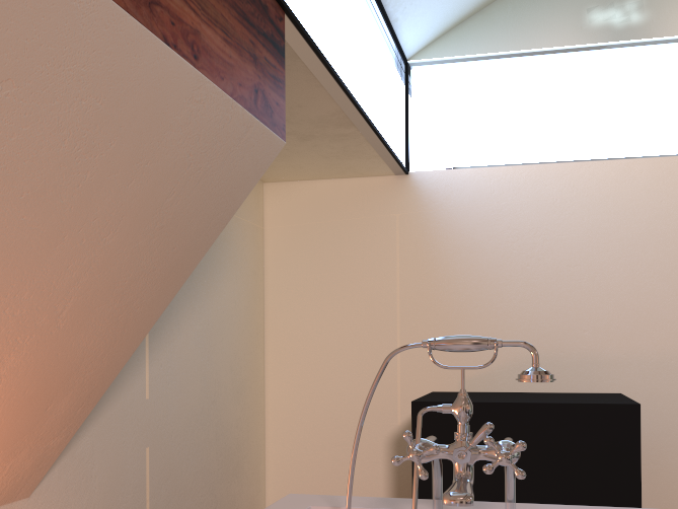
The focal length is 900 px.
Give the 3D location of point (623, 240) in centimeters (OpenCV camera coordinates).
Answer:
(142, -6, 462)

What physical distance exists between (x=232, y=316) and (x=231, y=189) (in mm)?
2132

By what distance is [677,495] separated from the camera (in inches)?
175

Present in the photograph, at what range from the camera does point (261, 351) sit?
489cm

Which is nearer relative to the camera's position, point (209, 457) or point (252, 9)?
point (252, 9)

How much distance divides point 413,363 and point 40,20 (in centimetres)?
363

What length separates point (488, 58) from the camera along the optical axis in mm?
4916

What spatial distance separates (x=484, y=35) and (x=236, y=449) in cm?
252

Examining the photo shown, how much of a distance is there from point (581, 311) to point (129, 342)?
2.83m

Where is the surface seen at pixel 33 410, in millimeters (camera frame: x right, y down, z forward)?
(-766, 388, 2185)

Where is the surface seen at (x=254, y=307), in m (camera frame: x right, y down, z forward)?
(-0.45, 0.28, 4.79)

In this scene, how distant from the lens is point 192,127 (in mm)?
1967

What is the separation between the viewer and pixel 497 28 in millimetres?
4913

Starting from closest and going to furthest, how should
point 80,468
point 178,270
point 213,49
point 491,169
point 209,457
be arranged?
point 213,49 → point 178,270 → point 80,468 → point 209,457 → point 491,169

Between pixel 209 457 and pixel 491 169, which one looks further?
pixel 491 169

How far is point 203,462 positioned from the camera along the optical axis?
3954 mm

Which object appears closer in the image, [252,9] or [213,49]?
[213,49]

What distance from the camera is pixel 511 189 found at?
4.77 metres

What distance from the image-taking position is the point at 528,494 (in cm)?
352

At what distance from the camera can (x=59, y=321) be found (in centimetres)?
200

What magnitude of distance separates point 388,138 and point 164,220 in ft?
8.44

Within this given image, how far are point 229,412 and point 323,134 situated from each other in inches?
55.8

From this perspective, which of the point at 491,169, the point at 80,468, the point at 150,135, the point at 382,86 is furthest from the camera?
the point at 491,169
